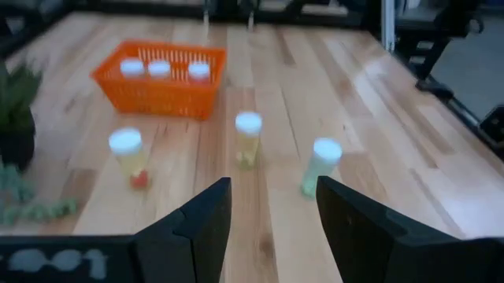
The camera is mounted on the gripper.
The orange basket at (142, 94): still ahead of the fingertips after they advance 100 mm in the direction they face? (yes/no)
yes
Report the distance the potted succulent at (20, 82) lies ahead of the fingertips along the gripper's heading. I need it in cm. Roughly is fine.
~12 cm
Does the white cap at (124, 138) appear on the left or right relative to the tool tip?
left
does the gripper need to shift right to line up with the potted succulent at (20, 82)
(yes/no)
no
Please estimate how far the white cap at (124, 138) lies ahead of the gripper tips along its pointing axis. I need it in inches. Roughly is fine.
~4 in
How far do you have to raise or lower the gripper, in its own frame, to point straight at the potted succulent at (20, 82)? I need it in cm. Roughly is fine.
up: 3 cm
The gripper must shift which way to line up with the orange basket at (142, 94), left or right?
left
